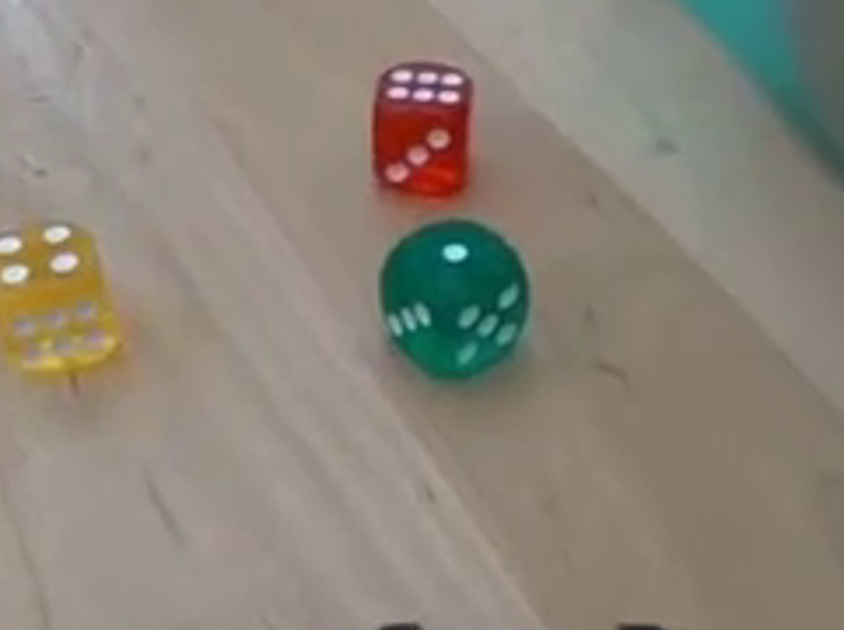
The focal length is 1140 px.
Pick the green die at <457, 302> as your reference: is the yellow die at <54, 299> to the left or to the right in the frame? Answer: left
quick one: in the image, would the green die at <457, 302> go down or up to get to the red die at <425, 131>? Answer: up
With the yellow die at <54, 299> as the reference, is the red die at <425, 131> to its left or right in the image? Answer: right
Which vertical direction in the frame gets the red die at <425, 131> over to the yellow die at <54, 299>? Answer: down
